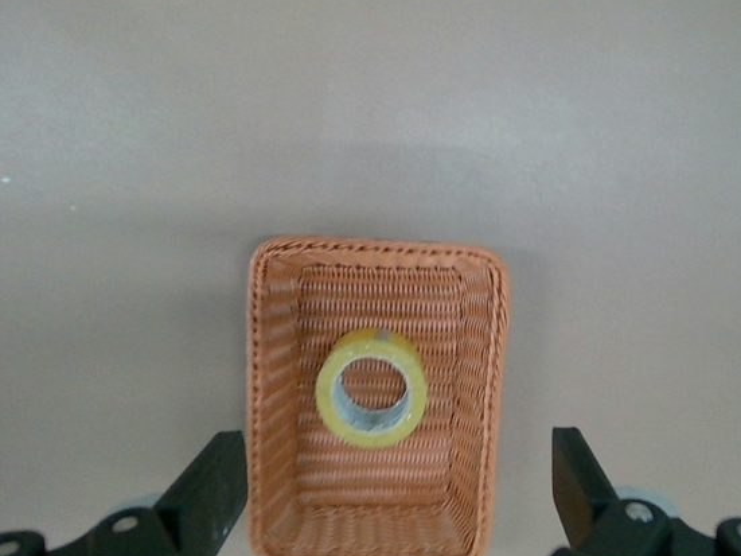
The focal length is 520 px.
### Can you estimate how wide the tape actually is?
108 mm

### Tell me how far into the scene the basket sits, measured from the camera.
577 mm

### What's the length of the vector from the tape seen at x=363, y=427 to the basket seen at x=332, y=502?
122 mm

